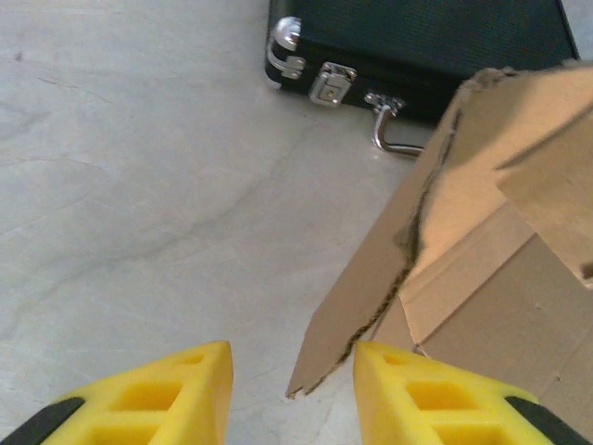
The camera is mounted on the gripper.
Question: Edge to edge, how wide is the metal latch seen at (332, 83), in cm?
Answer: Around 2.8 cm, I'd say.

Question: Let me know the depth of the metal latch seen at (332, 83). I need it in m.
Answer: Estimated at 0.282 m.

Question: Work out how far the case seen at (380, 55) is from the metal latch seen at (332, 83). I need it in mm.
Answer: About 40 mm, straight-line.

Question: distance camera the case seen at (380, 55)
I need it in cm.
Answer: The camera is 26.9 cm from the case seen at (380, 55).

